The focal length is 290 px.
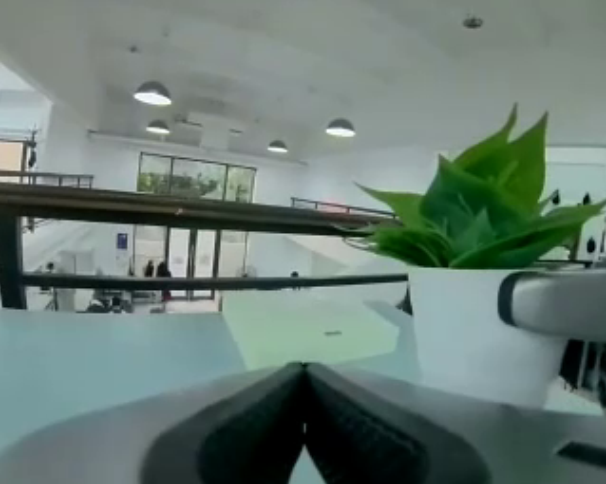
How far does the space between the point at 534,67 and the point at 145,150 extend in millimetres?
7508

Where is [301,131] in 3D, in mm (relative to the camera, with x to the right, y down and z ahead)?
(-42, -2918, 7251)

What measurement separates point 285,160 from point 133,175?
389.8 centimetres

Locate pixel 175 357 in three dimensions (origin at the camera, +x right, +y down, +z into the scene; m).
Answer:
(-0.226, 0.210, 0.472)

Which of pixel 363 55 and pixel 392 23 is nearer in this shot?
pixel 392 23

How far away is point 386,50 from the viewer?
3776mm

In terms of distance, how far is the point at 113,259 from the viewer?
21.952 ft

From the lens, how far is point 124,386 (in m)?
0.368

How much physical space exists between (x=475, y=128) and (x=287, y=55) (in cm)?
319.9

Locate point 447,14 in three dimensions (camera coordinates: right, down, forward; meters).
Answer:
(1.822, -2.797, 2.742)

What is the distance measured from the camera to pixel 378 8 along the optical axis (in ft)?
9.567

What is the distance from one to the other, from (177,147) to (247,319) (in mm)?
6905

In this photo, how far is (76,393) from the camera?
323 millimetres

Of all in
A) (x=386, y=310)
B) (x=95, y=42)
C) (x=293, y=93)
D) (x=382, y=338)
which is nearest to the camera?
(x=382, y=338)

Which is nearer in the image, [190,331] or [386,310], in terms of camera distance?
[190,331]

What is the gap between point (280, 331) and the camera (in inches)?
19.66

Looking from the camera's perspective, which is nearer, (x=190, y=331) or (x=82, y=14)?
(x=190, y=331)

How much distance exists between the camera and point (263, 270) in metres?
8.240

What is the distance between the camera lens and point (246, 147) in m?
6.955

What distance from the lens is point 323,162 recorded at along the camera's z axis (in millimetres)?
6974

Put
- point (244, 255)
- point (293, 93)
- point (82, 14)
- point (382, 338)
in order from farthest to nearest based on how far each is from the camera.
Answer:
1. point (244, 255)
2. point (293, 93)
3. point (82, 14)
4. point (382, 338)

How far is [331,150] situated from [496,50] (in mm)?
4118

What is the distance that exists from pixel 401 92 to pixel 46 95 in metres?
5.861
